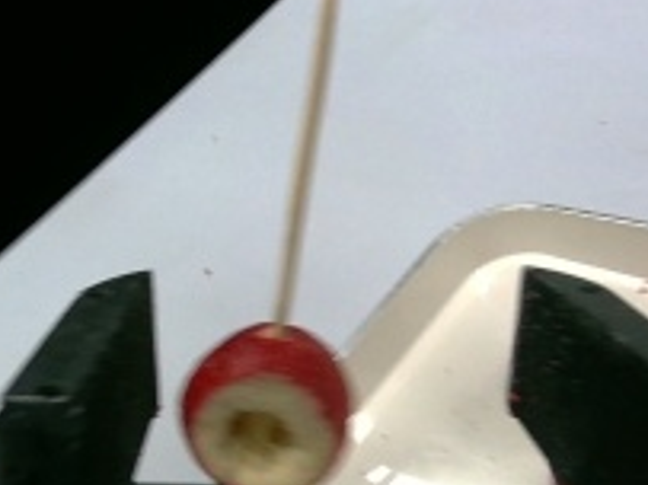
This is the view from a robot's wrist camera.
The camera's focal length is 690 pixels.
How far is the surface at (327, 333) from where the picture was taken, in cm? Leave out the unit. 27.4
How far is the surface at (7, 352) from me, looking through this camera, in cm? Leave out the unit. 38.1
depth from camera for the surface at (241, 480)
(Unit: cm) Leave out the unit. 12.0
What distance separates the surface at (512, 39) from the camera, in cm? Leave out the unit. 37.0
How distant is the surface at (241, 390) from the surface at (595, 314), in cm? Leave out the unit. 5.8
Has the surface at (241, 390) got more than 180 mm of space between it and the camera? No.
